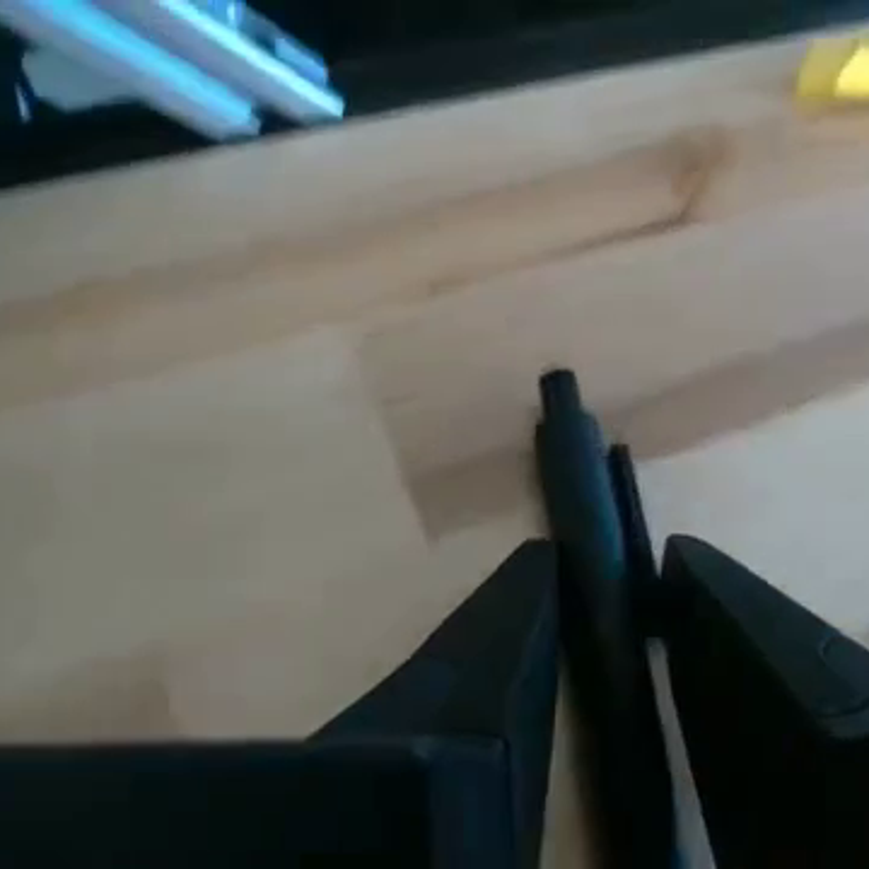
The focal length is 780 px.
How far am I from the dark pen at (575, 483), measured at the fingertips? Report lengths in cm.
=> Around 2.0cm
